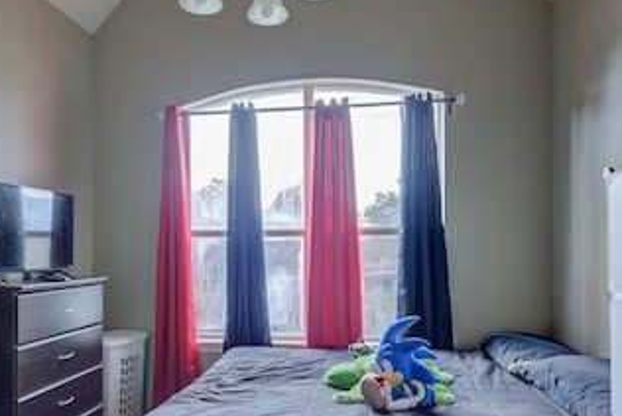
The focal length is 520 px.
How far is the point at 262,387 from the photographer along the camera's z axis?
2353 millimetres

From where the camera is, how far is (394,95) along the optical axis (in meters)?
3.73

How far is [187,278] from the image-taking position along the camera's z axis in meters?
3.59

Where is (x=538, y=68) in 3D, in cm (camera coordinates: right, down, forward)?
(147, -89, 354)

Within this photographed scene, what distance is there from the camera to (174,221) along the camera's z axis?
11.8 feet

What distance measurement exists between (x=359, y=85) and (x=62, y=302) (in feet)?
7.82

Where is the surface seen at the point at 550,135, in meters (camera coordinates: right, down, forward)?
(1.54, -0.46, 3.50)

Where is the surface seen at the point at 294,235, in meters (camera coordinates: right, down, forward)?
(-0.13, 0.21, 3.72)

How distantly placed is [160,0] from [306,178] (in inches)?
66.1

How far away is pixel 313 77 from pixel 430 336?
6.25 feet

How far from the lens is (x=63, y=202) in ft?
10.1

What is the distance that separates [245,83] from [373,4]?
102 centimetres

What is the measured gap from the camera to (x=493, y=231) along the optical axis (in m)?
3.49

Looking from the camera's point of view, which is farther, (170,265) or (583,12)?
(170,265)

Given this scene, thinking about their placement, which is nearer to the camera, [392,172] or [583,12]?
[583,12]

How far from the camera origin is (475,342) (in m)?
3.44

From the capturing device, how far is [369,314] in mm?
3592

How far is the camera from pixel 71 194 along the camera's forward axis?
11.5ft

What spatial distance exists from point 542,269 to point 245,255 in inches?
77.0

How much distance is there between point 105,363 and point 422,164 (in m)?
2.40

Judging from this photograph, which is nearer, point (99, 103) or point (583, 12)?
point (583, 12)
